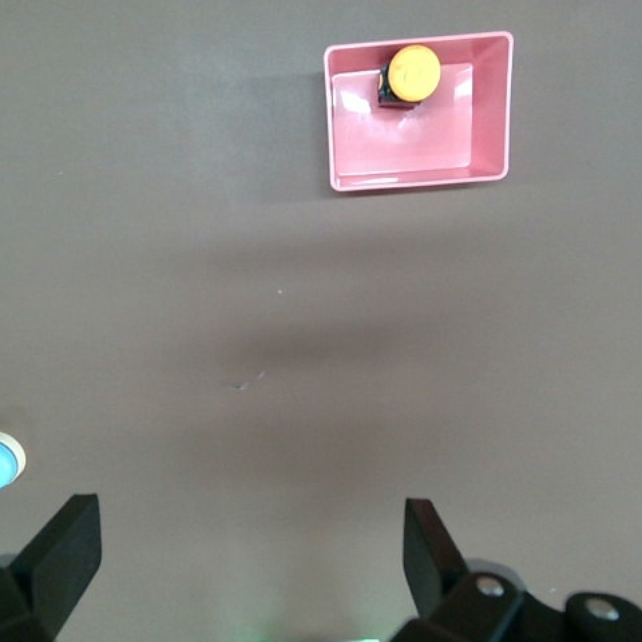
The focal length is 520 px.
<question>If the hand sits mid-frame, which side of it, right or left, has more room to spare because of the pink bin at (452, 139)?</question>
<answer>left</answer>
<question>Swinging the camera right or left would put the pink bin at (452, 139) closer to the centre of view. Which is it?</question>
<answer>right</answer>
